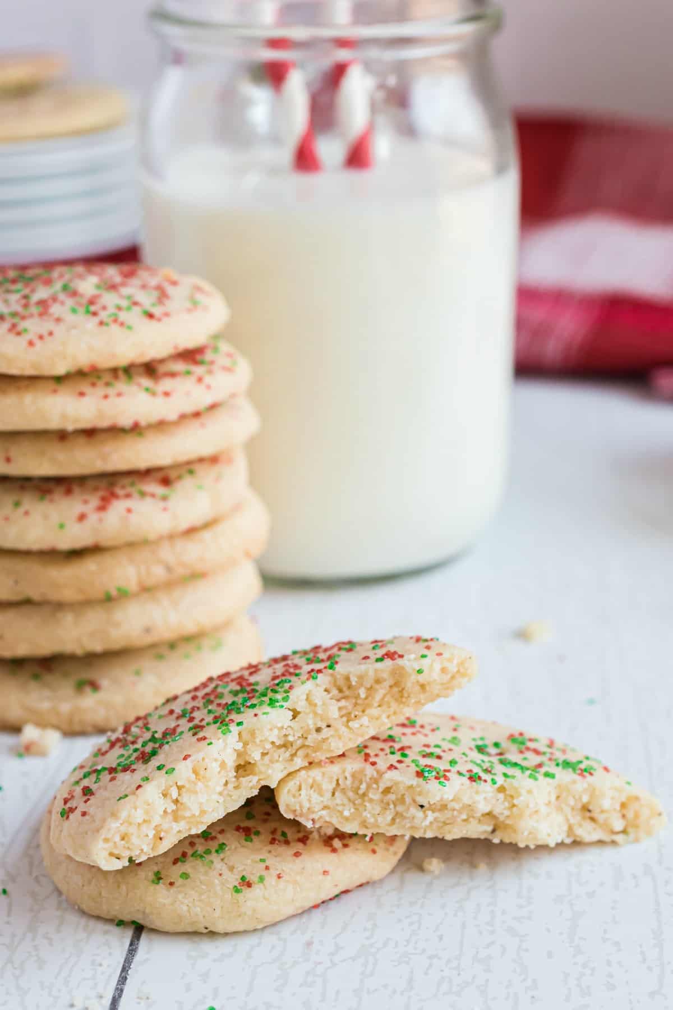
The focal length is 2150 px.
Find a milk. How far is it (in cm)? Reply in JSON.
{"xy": [359, 343], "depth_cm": 44.7}
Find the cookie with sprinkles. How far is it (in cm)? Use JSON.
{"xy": [239, 742], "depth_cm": 33.5}
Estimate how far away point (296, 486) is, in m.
0.457
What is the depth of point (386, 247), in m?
0.440
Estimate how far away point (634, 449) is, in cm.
55.1
